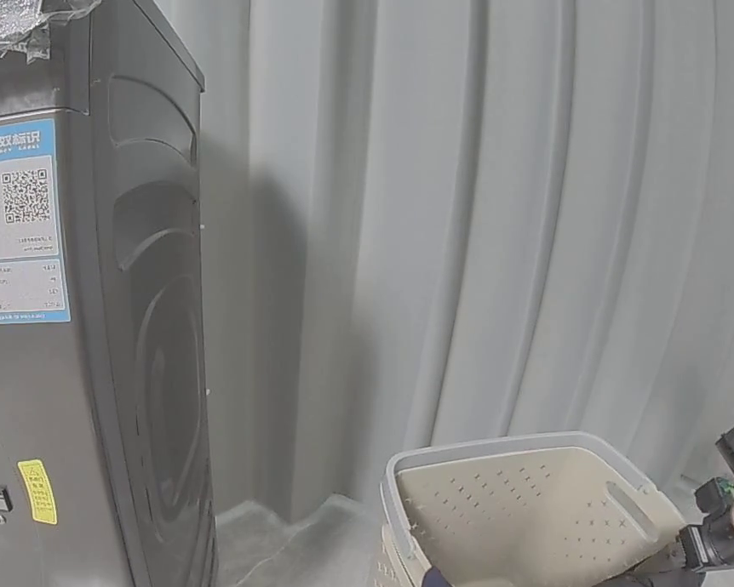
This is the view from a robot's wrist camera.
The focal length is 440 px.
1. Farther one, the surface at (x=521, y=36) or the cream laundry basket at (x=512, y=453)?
The surface at (x=521, y=36) is further away.
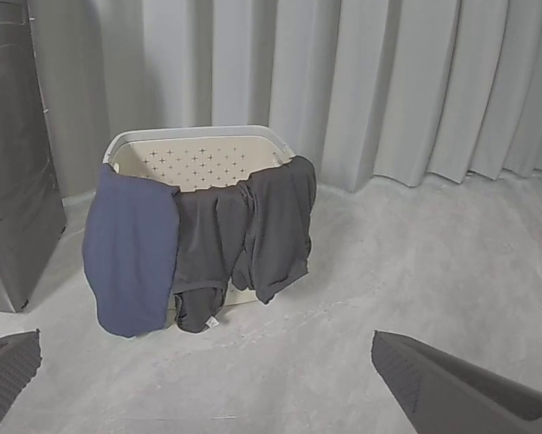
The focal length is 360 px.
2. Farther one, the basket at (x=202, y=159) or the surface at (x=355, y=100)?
The surface at (x=355, y=100) is further away.
